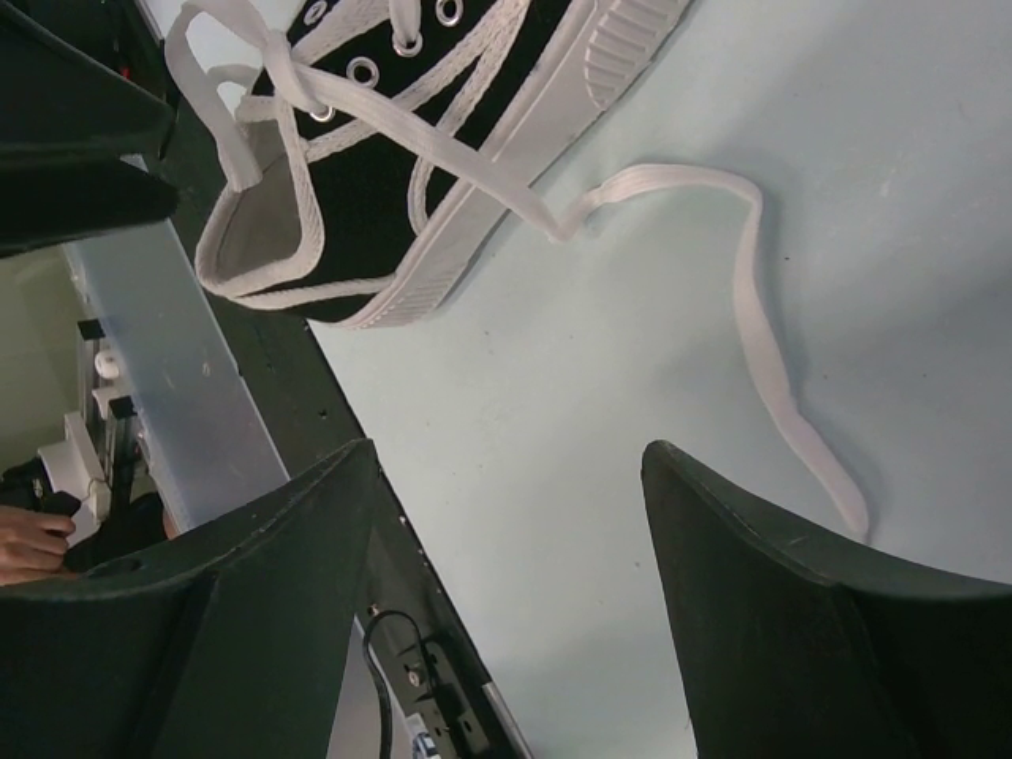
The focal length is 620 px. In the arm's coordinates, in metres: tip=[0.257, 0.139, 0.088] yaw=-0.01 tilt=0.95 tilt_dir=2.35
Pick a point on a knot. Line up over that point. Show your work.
Knot: at (279, 62)
Where the gripper would land: (677, 387)
Offset right in the picture ≈ -0.077 m
Offset up in the picture ≈ 0.096 m
Picture right, in the arm's axes = (cos(yaw), sin(yaw)) = (cos(-0.01), sin(-0.01)) = (1.000, -0.010)
Picture up, in the arm's axes = (-sin(yaw), cos(yaw)) = (0.010, 1.000)
Move = offset right × picture right + offset up × picture up = -0.077 × (1.000, -0.010) + 0.096 × (0.010, 1.000) = (-0.076, 0.097) m
Target = tip + move = (0.257, 0.139) + (-0.076, 0.097) = (0.181, 0.236) m
Length of the move = √((-0.076)² + 0.097²) = 0.123 m
Lined up before the move (within 0.02 m)? 0.123 ≥ 0.02, so no
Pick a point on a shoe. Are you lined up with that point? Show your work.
Shoe: at (402, 122)
Where the gripper would land: (677, 387)
Offset right in the picture ≈ -0.050 m
Offset up in the picture ≈ 0.080 m
Picture right, in the arm's axes = (cos(yaw), sin(yaw)) = (cos(-0.01), sin(-0.01)) = (1.000, -0.010)
Picture up, in the arm's axes = (-sin(yaw), cos(yaw)) = (0.010, 1.000)
Move = offset right × picture right + offset up × picture up = -0.050 × (1.000, -0.010) + 0.080 × (0.010, 1.000) = (-0.049, 0.081) m
Target = tip + move = (0.257, 0.139) + (-0.049, 0.081) = (0.208, 0.220) m
Length of the move = √((-0.049)² + 0.081²) = 0.095 m
Lined up (within 0.02 m)? 0.095 ≥ 0.02, so no
